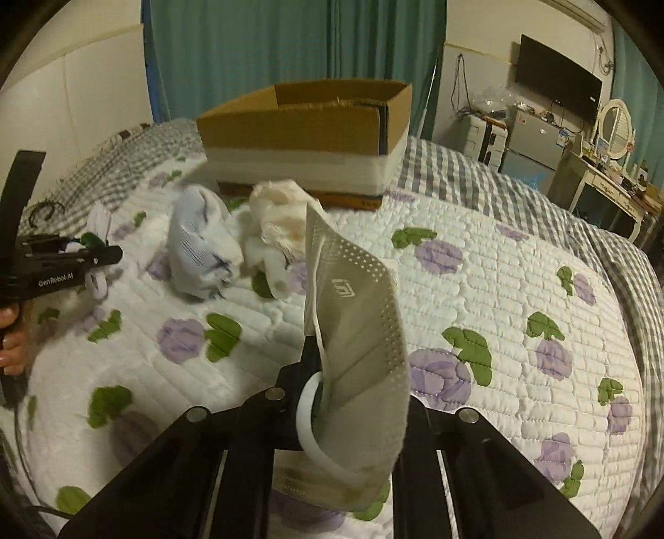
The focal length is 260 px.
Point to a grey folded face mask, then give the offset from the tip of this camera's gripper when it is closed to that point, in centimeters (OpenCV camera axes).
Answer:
(357, 332), offset (0.8, -1.7, -4.1)

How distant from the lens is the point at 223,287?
202 mm

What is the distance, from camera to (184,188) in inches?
11.98

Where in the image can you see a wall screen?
[556,83]

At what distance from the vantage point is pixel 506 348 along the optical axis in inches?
5.91

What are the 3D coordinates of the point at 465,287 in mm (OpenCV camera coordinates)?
(110, 8, 191)

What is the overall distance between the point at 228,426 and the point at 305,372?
38mm

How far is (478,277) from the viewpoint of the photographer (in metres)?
0.20

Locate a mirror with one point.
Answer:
(614,125)

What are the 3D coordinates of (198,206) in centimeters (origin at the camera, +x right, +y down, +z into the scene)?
(-9.9, -5.4, 16.8)

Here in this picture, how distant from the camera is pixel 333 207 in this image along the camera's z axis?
25.9cm

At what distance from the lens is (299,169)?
231 mm

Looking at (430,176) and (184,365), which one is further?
(430,176)

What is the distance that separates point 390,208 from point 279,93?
0.28m

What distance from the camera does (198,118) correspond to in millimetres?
215

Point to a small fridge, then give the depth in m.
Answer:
(531, 141), 1.039 m

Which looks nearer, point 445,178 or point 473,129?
point 445,178

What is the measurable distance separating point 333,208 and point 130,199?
1.133 ft

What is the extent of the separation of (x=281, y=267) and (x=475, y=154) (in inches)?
64.03

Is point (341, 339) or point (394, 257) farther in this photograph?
point (394, 257)

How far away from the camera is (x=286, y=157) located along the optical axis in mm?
223
